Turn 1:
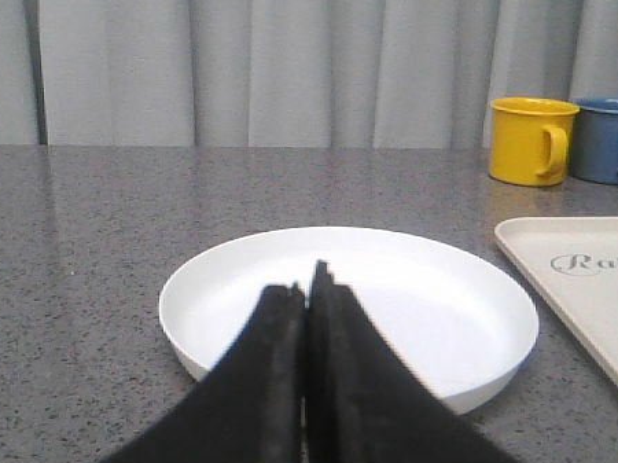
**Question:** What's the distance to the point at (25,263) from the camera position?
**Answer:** About 42.6 centimetres.

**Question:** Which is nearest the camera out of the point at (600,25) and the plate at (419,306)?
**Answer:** The plate at (419,306).

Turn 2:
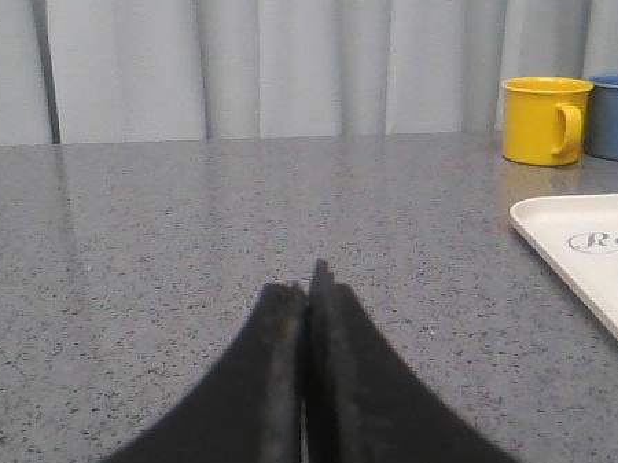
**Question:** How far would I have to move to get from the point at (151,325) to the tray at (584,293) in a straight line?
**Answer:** About 22.0 centimetres.

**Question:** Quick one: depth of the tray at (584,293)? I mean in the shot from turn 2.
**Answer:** About 34.7 centimetres.

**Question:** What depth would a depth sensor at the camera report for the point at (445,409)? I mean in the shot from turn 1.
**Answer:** About 8.0 centimetres.

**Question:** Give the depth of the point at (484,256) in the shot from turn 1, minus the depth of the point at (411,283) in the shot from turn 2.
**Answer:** 7.0 centimetres.

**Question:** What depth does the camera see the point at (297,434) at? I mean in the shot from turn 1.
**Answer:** About 7.6 centimetres.

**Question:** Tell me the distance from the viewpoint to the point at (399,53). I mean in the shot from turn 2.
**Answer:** About 68.0 centimetres.

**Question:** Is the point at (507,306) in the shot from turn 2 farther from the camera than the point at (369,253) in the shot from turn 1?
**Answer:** No.

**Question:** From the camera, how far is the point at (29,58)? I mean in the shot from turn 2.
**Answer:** About 67.6 centimetres.

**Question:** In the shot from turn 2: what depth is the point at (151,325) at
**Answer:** About 34.8 centimetres.

